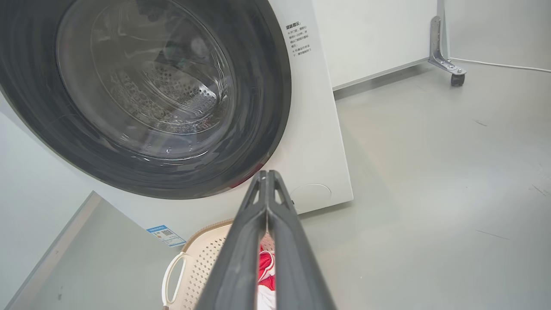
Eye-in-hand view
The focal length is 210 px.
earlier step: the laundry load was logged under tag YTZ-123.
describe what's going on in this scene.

a gripper is pointing toward a white front-loading washing machine with a dark round door. below it there's a light-coloured woven-look basket with some red and white items inside. to the right is a white piece of furniture or panel with a metal foot on a wheel, and a thin cable running near it.

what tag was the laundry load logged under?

the laundry load was logged under tag YTZ-123.

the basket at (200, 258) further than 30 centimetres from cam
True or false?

true

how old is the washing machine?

can't tell from the photo

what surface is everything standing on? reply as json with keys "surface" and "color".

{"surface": "floor", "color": "light grey"}

